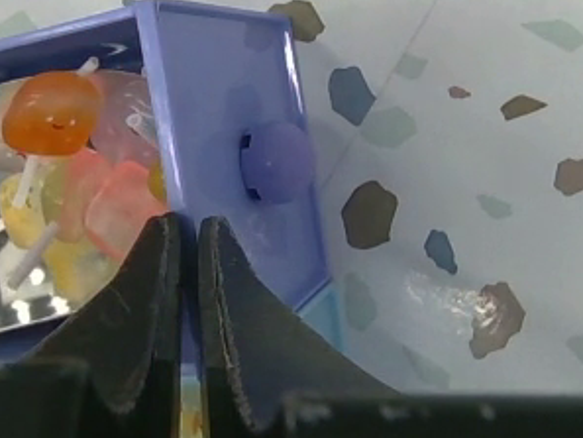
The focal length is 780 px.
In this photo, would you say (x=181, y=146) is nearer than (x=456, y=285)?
Yes

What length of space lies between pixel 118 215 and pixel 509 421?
0.502 feet

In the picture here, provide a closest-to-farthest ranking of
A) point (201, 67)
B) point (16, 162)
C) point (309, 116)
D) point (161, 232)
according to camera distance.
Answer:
point (161, 232) < point (201, 67) < point (16, 162) < point (309, 116)

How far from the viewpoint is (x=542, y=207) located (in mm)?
197

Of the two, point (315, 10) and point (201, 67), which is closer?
point (201, 67)

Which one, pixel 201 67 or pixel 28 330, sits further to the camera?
pixel 28 330

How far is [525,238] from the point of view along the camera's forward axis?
0.656ft

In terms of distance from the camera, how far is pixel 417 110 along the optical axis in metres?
0.202

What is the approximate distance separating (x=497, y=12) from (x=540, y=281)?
0.067 metres

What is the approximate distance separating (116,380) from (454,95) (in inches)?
5.66

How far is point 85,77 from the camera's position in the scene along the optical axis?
0.576 feet

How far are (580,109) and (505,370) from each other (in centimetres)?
6.8

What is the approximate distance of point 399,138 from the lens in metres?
0.205

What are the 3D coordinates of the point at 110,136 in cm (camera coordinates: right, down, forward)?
(-4.2, -1.9, 17.8)

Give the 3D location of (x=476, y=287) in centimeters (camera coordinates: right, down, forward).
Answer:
(4.7, 1.7, 20.7)

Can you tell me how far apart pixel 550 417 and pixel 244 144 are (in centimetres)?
13.9

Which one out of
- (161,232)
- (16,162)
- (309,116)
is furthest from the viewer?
(309,116)

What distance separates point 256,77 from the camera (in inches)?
7.09

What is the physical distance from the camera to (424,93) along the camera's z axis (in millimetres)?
201

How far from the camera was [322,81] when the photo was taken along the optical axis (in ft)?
0.685

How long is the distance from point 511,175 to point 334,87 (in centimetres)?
5.0

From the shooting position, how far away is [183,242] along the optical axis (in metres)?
0.134

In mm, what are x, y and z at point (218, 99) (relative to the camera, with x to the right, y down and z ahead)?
(-15, -25, 160)
